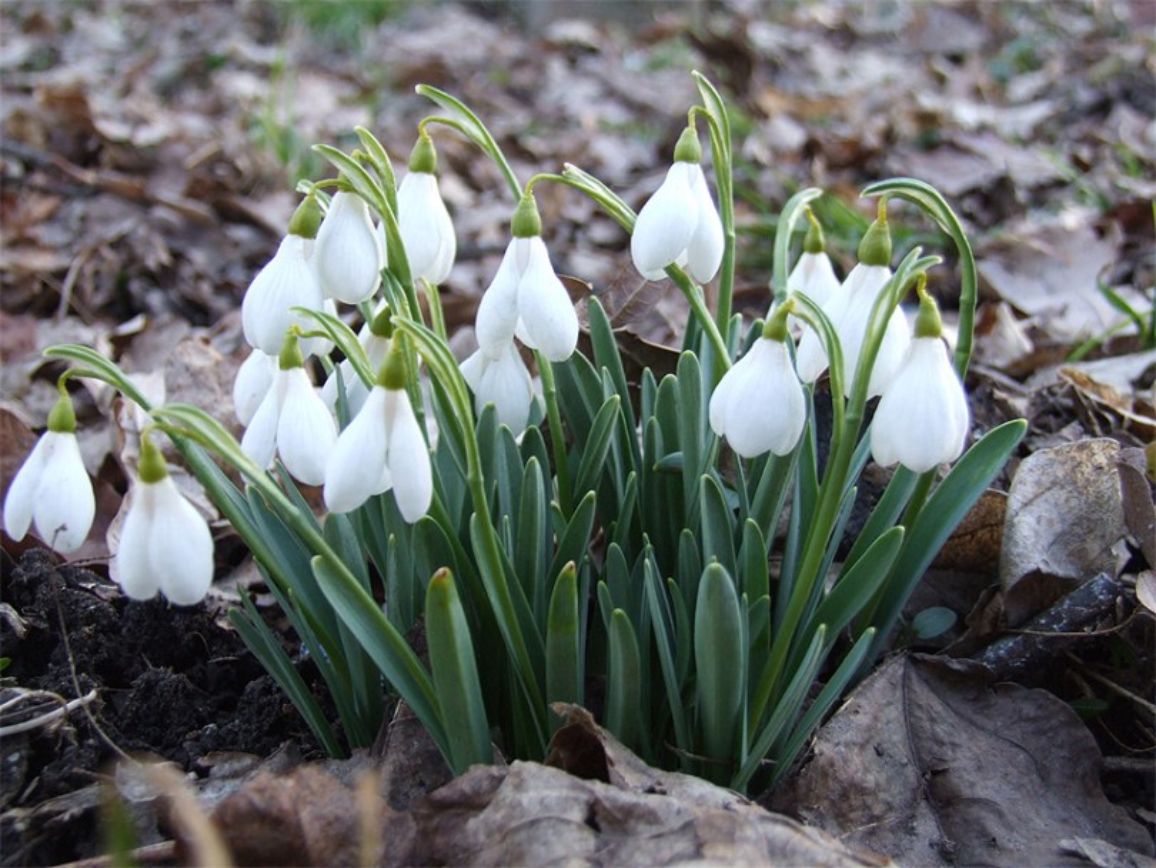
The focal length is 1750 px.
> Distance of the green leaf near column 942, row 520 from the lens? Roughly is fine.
0.30 meters
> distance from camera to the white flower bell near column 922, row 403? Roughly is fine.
0.26 meters
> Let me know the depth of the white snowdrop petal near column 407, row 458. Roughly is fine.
0.26 meters
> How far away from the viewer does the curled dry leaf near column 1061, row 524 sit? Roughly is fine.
0.34 meters
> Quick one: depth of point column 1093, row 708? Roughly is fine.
0.32 meters
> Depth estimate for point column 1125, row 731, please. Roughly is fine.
0.33 meters
